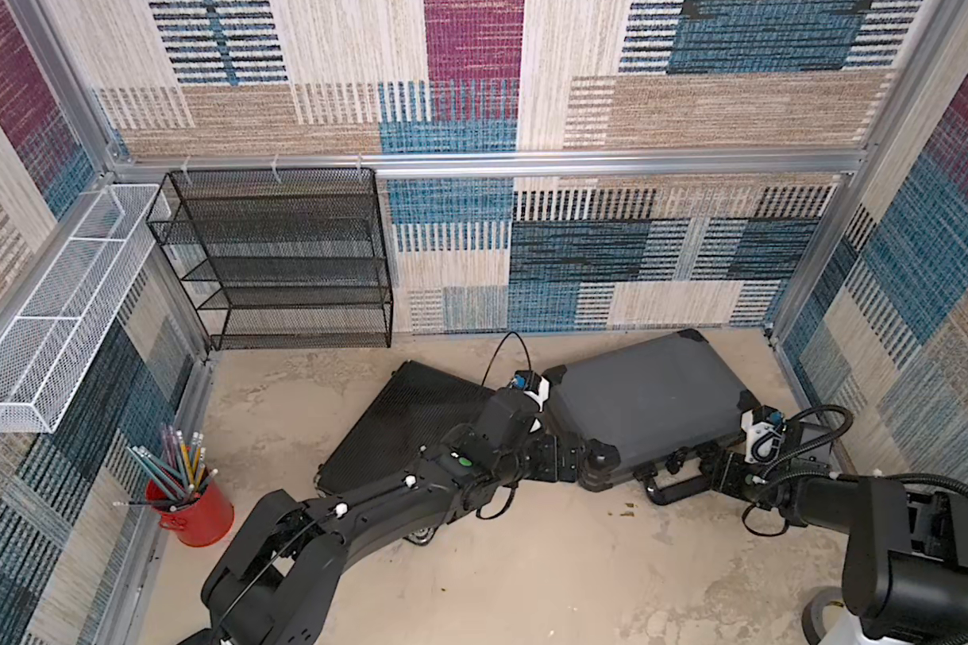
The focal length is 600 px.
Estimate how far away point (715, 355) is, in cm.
107.1
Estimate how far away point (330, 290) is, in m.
1.175
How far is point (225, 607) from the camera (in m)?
0.501
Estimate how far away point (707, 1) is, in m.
0.794
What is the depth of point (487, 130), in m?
0.932
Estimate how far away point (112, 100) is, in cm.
88.1
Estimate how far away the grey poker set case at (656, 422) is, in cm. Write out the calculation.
Physical span ≈ 28.4 cm
Edge pixels: (633, 344), (680, 501)
Span in pixels = √((680 − 633)² + (501 − 344)²) = 164 px
Distance = focal length × physical span ÷ span in pixels = 600 × 28.4 ÷ 164 = 103.9 cm
